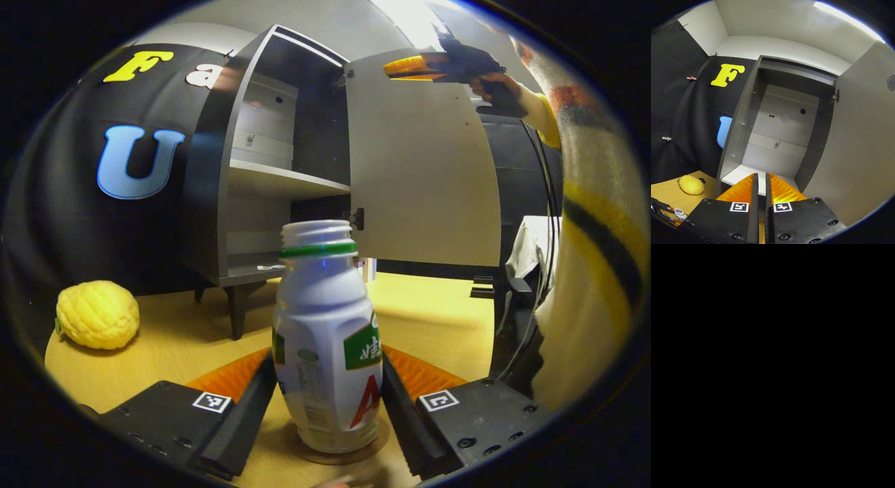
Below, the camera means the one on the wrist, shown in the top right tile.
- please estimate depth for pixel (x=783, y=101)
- Roughly 68.0 cm from the viewpoint.
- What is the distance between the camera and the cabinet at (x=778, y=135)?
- Looks like 65.2 cm.
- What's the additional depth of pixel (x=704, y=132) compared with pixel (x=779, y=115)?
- I'd say 19.9 cm.
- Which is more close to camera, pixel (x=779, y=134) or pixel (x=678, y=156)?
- Pixel (x=779, y=134) is closer.
